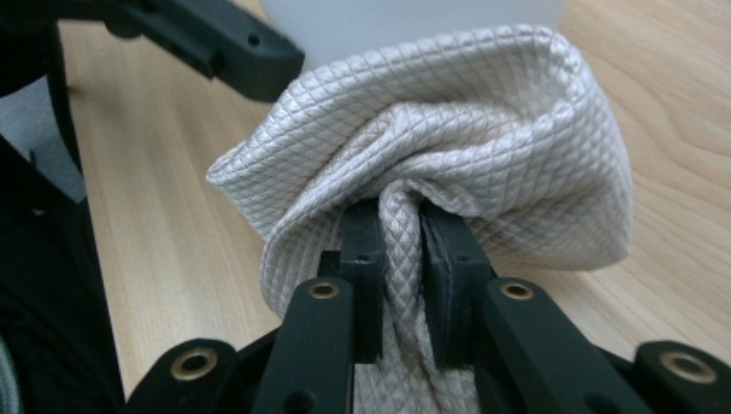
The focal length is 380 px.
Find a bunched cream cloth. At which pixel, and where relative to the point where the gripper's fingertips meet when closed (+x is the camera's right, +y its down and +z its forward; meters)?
(449, 145), offset (0.010, -0.020, -0.029)

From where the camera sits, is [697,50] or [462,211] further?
[697,50]

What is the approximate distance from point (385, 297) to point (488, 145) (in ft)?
0.129

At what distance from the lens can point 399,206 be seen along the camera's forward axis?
0.086 metres

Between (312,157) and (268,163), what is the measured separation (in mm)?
10

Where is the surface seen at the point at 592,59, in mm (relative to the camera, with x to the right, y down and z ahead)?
(110, -71, 180)

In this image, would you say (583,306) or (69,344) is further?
(69,344)

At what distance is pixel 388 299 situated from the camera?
82 mm

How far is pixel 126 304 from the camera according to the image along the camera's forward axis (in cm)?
17.7

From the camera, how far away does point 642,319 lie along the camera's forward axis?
0.417 ft

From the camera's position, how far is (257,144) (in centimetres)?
8.5

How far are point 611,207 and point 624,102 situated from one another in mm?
113

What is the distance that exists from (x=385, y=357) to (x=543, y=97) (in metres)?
0.065

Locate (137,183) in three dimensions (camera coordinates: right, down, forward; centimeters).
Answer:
(-13.0, -1.3, 21.3)

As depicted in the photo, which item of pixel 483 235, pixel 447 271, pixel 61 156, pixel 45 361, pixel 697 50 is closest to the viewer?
pixel 447 271

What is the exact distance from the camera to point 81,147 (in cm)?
23.9

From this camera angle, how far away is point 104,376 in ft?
0.706

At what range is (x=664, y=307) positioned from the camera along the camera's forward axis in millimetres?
127
